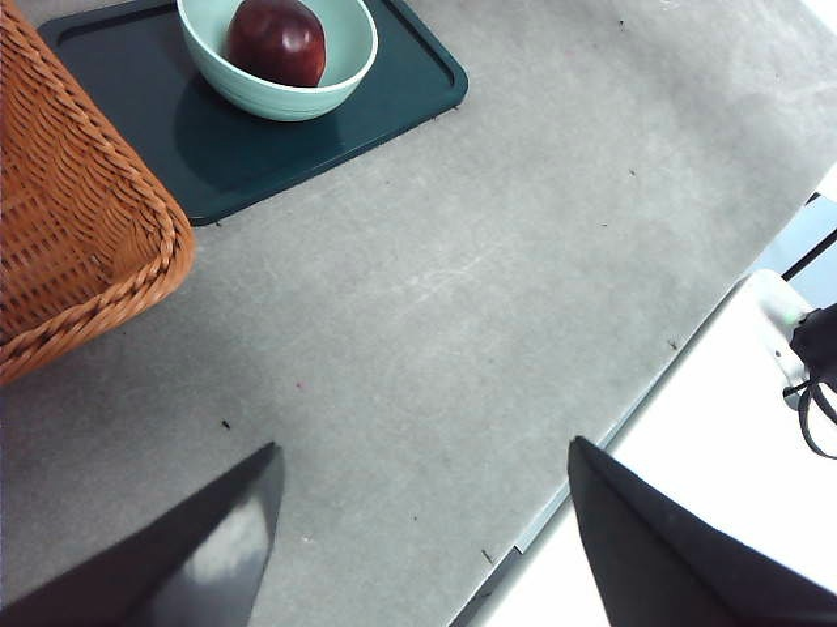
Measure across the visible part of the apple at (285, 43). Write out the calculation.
Actual span ≈ 5.9 cm
Opposite edges: (226, 43), (324, 43)
Span in the image = 324 − 226 = 98 px
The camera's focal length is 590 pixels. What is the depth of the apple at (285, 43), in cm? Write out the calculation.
Depth = focal length × actual span / span in the image = 590 × 5.9 / 98 = 35.5 cm
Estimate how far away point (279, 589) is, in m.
0.288
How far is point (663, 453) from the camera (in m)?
0.402
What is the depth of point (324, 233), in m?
0.378
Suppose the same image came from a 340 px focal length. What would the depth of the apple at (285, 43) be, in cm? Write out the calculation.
Depth = focal length × actual span / span in the image = 340 × 5.9 / 98 = 20.5 cm
